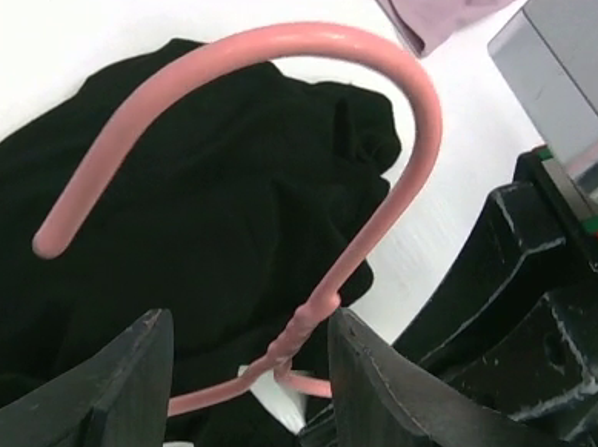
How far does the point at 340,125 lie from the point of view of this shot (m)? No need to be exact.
0.39 metres.
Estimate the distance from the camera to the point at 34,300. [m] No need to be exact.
0.26 metres.
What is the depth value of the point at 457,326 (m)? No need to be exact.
0.17 metres.
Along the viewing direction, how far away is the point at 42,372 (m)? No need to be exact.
0.25 metres.
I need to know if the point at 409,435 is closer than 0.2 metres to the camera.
Yes.
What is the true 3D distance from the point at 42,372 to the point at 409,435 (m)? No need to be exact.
0.22 metres.
